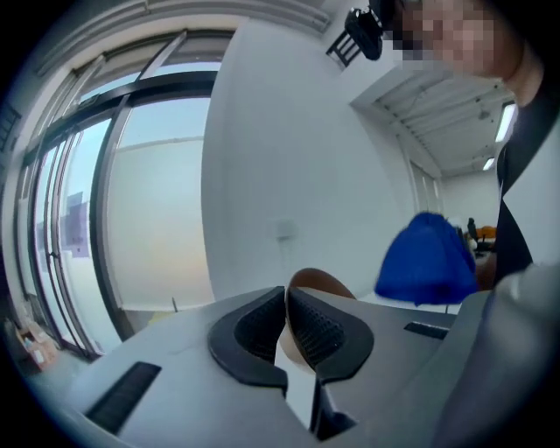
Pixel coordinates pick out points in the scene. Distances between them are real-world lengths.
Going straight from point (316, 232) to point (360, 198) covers 0.471 m.
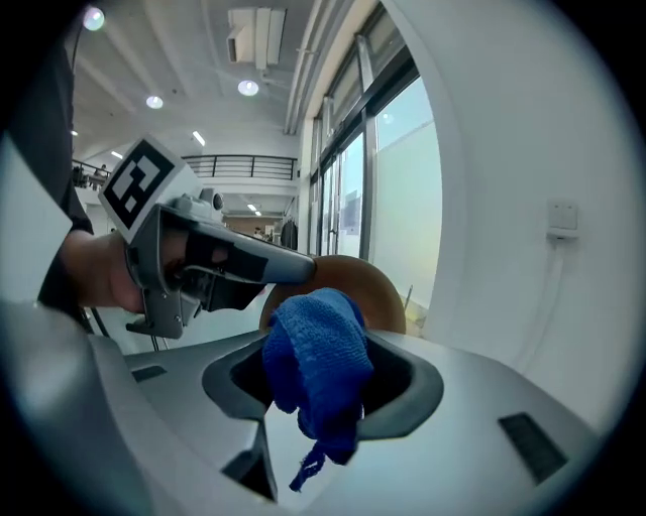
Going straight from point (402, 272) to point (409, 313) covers 0.306 m.
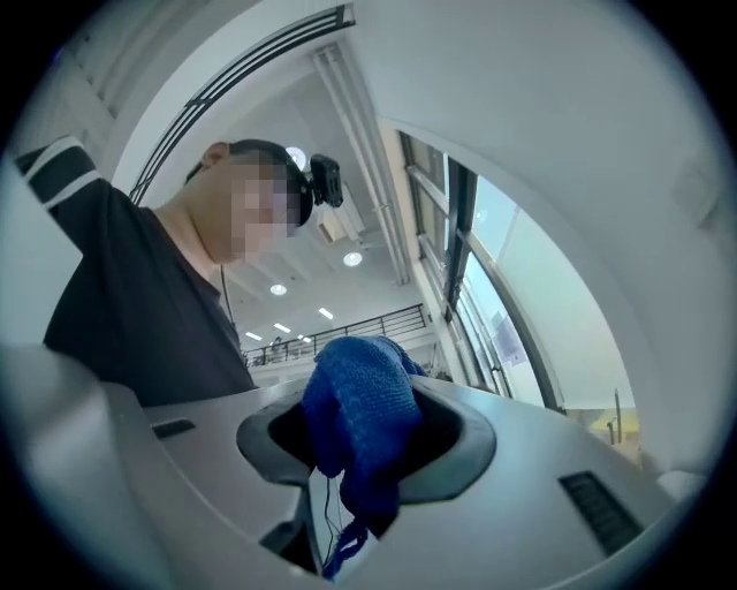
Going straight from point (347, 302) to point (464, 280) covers 4.473 m.
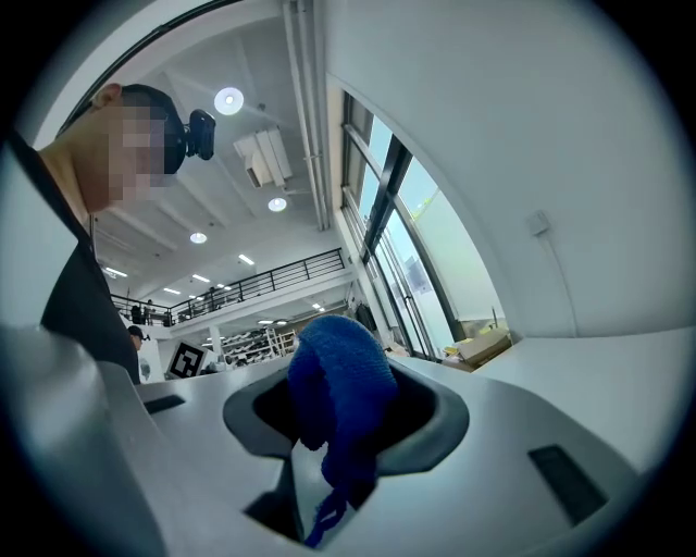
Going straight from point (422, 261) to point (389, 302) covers 1.721 m.
